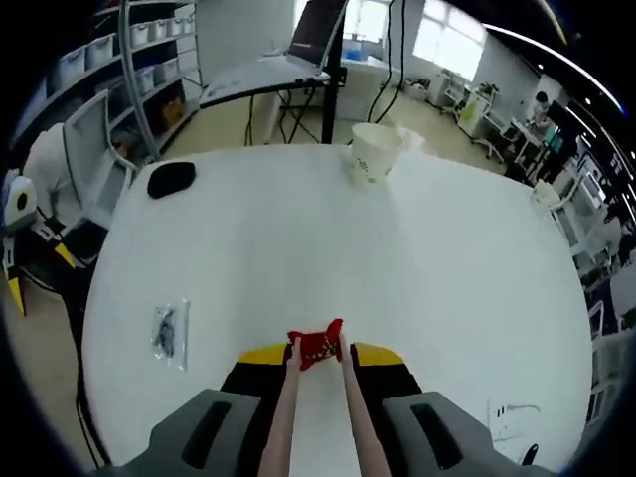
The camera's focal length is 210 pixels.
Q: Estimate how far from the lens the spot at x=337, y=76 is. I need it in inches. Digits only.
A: 16.6
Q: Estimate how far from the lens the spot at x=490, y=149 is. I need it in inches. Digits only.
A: 85.0
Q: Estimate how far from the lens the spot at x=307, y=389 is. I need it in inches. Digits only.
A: 6.4
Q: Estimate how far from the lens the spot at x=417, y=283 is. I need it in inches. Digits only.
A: 9.0
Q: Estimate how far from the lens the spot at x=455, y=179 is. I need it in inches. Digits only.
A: 14.1
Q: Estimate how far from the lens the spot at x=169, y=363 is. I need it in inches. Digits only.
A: 5.9
